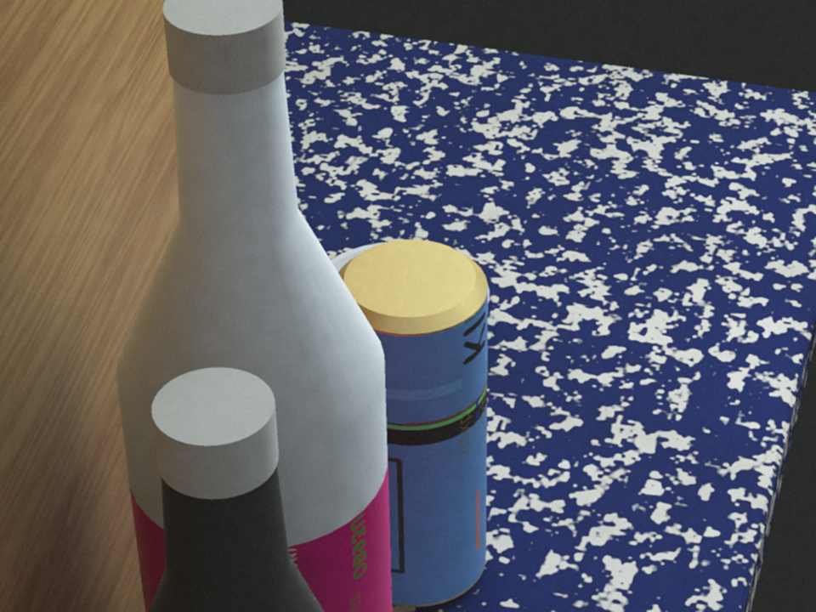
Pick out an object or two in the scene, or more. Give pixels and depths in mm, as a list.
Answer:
- can [430, 410]: 727 mm

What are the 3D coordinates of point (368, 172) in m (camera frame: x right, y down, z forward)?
(-0.019, -0.064, 1.023)

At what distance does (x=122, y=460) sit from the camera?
0.689m

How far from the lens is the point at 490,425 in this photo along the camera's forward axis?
870mm

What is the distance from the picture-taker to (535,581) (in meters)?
0.797

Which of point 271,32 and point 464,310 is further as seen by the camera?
point 464,310

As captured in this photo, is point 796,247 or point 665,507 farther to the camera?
point 796,247

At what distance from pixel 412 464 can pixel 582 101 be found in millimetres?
377

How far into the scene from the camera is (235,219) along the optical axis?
55.5 cm

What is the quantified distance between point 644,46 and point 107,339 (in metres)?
1.728

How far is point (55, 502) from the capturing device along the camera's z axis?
62.3cm

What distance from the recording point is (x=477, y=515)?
2.533 ft

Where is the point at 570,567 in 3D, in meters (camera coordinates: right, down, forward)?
(0.061, 0.098, 0.803)

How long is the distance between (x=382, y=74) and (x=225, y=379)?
587mm

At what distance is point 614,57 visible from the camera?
2.307 meters

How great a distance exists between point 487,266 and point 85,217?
1.176ft

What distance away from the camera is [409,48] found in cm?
111.8

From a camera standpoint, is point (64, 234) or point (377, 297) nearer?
point (64, 234)
